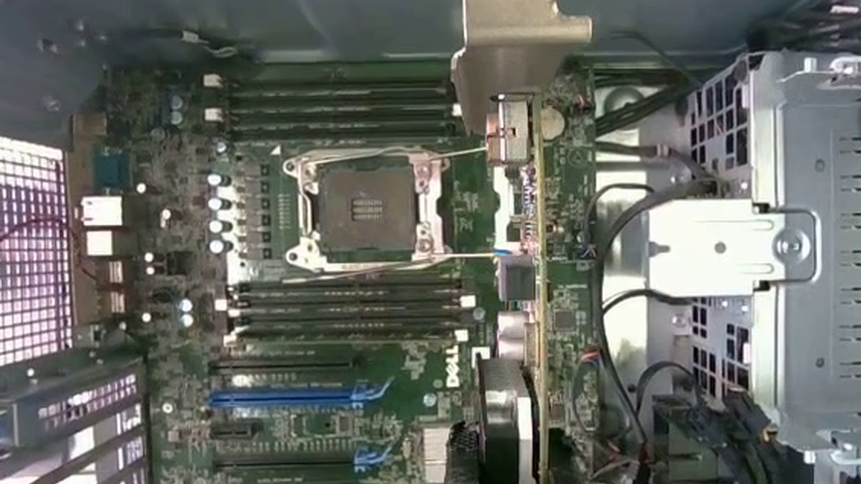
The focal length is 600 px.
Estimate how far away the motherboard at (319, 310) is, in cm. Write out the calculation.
Actual span ~ 29.5 cm
Edges: (114, 322), (588, 296)
Span in the image = sqrt((588 - 114)**2 + (322 - 296)**2) = 475 px
Depth = focal length * actual span / span in the image = 600 * 29.5 / 475 = 37.3 cm
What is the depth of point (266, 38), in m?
0.335
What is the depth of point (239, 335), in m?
0.371
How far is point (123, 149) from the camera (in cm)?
36.9
